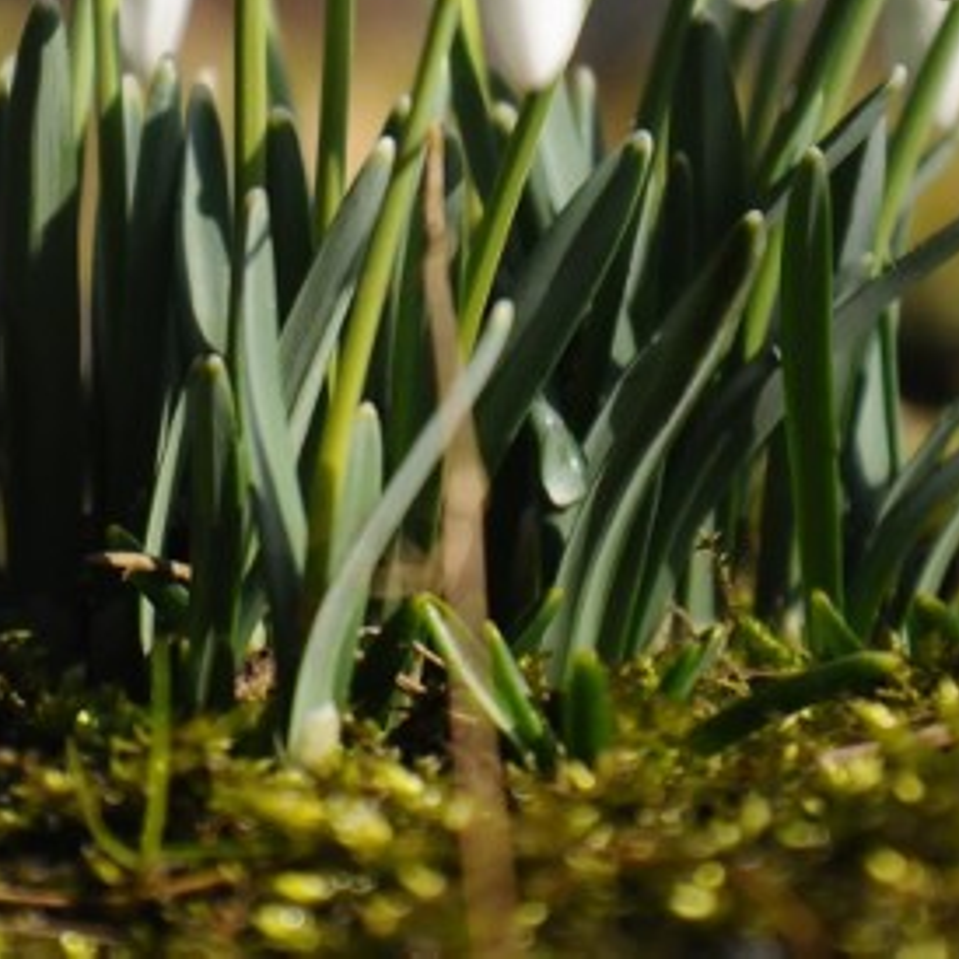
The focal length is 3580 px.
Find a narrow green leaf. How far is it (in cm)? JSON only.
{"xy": [810, 376], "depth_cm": 28.2}
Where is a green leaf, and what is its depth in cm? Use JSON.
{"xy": [43, 320], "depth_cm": 30.0}
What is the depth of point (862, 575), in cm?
30.2
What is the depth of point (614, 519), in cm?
28.7
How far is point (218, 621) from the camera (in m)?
0.280
